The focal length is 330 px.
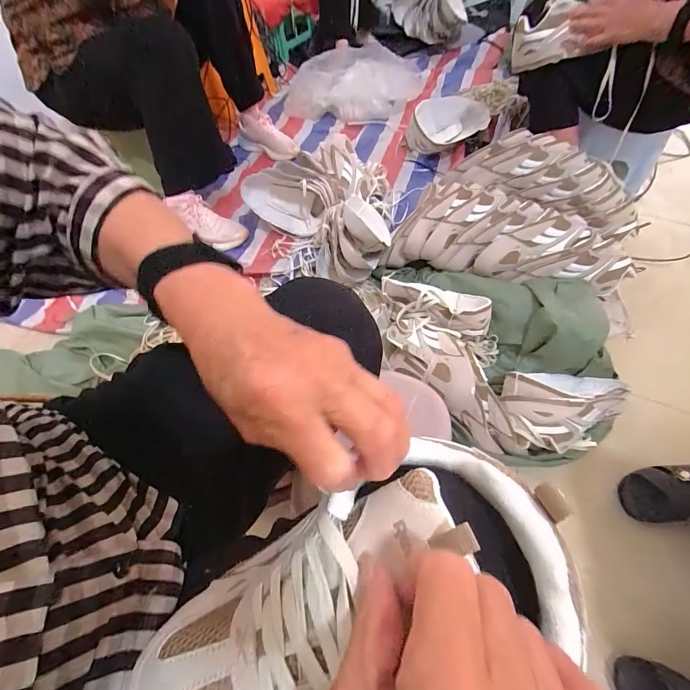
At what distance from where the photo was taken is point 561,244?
74.0cm

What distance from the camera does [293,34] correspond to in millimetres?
1883

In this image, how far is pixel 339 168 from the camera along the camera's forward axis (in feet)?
3.04

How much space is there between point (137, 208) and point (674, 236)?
1.40 meters

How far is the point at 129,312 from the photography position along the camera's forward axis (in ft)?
2.66

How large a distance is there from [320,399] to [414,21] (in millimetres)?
2218

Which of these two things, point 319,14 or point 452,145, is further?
point 319,14

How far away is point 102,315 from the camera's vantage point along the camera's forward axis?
0.80 metres

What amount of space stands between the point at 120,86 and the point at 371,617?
1.34 metres

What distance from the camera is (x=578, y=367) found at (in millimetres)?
687

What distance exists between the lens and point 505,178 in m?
0.85

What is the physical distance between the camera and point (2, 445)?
0.559 feet

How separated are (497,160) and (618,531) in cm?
86.2

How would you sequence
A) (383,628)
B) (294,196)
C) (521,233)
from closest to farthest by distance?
1. (383,628)
2. (521,233)
3. (294,196)

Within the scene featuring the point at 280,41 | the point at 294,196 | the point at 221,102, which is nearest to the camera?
the point at 294,196

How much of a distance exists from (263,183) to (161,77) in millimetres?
416

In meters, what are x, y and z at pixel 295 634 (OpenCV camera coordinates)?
(-0.023, 0.135, 0.155)

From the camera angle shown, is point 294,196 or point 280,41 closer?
point 294,196

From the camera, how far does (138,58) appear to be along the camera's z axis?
34.75 inches

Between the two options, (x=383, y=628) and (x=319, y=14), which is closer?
(x=383, y=628)

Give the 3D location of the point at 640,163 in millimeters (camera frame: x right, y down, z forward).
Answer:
(822, -505, 927)

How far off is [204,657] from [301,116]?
66.96 inches

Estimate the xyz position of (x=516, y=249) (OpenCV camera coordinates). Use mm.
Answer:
(382, -212, 744)
